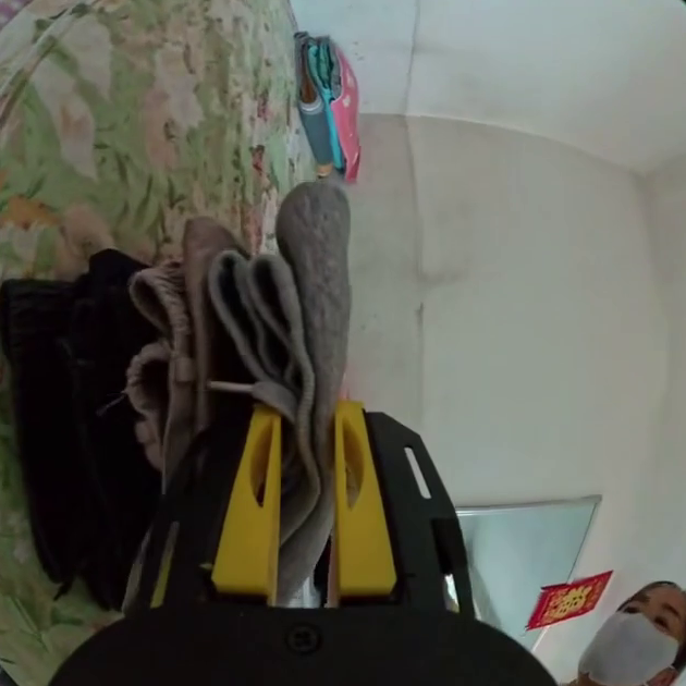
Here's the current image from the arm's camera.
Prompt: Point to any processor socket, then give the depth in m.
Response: No processor socket in this image

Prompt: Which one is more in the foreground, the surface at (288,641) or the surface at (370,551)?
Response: The surface at (288,641)

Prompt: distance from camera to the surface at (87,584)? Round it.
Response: 0.10 m

